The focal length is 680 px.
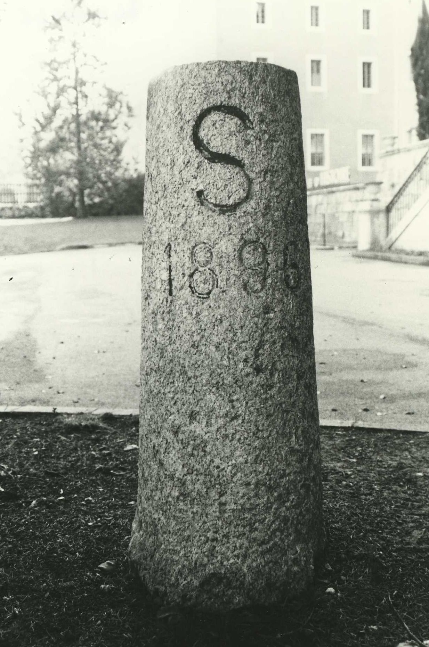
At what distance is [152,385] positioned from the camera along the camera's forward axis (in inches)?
90.7

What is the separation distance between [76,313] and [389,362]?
3050 mm

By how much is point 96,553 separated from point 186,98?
1734mm

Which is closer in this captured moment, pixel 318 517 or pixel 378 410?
pixel 318 517

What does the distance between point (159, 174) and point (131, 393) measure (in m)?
3.57

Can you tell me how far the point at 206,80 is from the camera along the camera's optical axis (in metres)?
2.13

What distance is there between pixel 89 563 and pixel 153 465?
566 mm

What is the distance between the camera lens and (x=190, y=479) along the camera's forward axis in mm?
2217

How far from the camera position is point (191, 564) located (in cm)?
225

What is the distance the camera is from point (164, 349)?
223 cm

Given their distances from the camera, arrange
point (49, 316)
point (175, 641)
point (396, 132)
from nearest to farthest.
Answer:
point (175, 641)
point (49, 316)
point (396, 132)

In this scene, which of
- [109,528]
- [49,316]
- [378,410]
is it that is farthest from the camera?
[49,316]

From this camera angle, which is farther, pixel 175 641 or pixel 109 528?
pixel 109 528

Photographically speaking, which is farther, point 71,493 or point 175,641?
point 71,493

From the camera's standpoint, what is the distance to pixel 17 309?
6324mm

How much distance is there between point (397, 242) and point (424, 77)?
325cm

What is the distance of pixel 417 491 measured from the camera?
3.30 metres

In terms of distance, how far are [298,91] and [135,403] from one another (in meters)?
3.48

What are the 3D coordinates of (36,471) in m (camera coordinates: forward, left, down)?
(3.60, 0.94, 0.78)

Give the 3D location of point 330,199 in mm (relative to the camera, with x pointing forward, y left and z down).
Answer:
(7770, -1326, -1414)

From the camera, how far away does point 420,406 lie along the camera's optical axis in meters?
5.14

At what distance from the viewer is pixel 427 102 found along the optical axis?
713 cm

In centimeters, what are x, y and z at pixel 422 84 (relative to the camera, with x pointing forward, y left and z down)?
(707, -216, -249)
